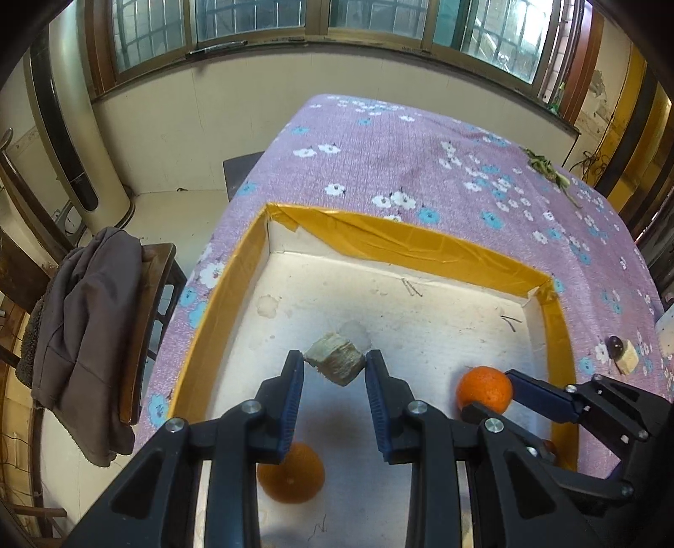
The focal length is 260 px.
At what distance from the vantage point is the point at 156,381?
131 mm

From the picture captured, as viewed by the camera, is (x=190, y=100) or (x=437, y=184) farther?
(x=190, y=100)

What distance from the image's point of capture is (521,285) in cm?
16.7

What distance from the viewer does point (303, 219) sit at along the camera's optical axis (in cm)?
15.8

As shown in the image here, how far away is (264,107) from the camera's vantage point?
3.093 feet

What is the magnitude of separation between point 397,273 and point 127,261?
0.586m

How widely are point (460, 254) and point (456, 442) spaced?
13.2 cm

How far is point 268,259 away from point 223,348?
72 millimetres

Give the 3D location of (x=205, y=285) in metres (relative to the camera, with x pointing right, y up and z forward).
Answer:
(-0.091, 0.004, 0.171)

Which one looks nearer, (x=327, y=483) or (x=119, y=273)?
(x=327, y=483)

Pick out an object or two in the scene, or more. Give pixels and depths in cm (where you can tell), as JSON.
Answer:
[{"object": "purple flowered cloth", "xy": [421, 155], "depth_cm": 29.2}, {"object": "grey jacket", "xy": [88, 320]}, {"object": "yellow-rimmed box", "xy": [379, 235], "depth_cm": 16.3}]

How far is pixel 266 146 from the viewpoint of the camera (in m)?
1.131

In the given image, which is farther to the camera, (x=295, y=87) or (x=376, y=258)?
(x=295, y=87)

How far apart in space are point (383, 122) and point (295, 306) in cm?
34.0

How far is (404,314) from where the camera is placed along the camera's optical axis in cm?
16.7

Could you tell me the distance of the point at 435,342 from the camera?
15.9 centimetres

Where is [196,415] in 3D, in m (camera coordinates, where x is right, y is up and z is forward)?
(-0.067, -0.061, 0.104)

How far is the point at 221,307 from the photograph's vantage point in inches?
4.84
